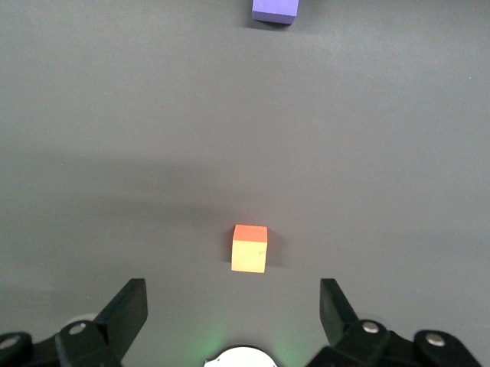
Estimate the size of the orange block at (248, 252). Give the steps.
Actual size ≈ 8.3 cm
Edges: (247, 271), (251, 226)
Apparent size = √((251 - 247)² + (271 - 226)²) = 45 px
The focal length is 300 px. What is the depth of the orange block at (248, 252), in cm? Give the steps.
Distance from the camera = focal length × actual size / apparent size = 300 × 8.3 / 45 = 55.3 cm
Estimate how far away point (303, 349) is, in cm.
65.6
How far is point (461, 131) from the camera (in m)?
0.50
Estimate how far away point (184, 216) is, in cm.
56.9
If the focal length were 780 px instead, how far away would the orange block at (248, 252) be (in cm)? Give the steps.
Distance from the camera = focal length × actual size / apparent size = 780 × 8.3 / 45 = 143.9 cm
